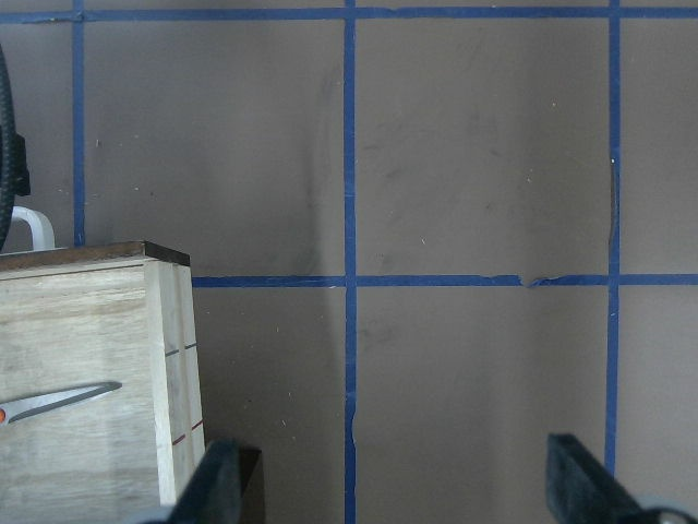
Give the distance from the end effector fingertips to the drawer near (99,361). -> 25.7 cm
